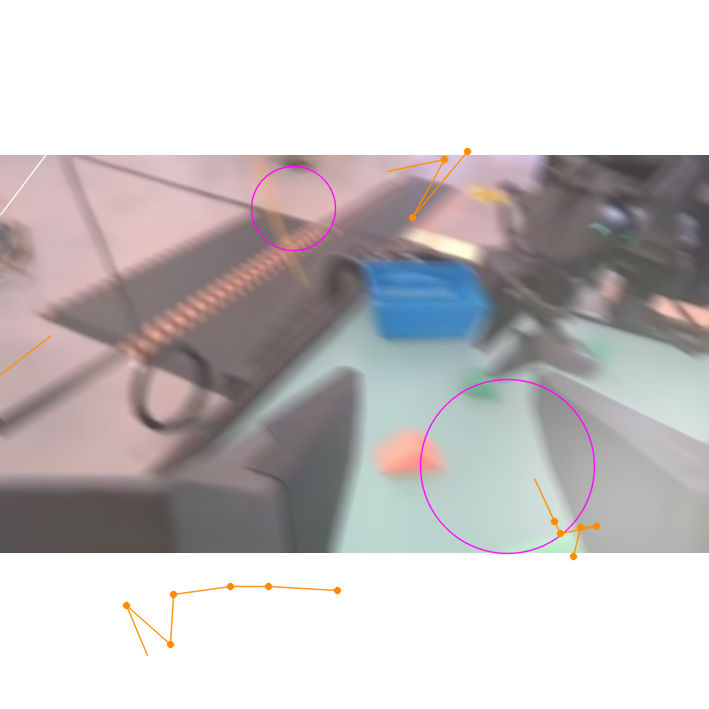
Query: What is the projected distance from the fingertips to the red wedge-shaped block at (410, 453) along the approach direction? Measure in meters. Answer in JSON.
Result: {"answer_m": 0.233}
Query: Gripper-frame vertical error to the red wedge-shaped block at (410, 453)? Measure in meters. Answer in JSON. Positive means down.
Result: {"down_m": 0.193}
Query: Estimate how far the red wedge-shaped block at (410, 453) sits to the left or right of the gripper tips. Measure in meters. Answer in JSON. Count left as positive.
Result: {"left_m": 0.007}
